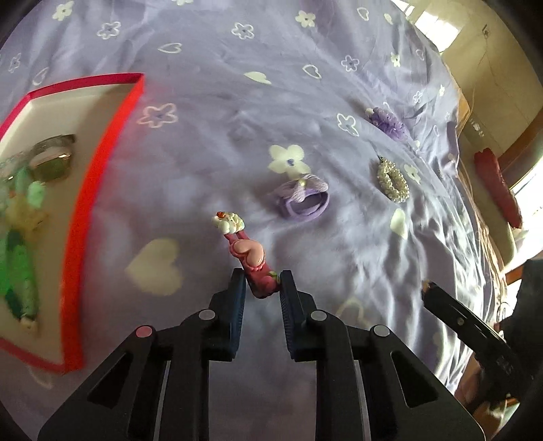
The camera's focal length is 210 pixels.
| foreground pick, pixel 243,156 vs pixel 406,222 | pixel 243,156 |
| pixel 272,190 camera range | 17 centimetres |
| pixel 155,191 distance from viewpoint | 14 centimetres |
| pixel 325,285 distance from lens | 15 centimetres |
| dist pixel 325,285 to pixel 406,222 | 16 centimetres |
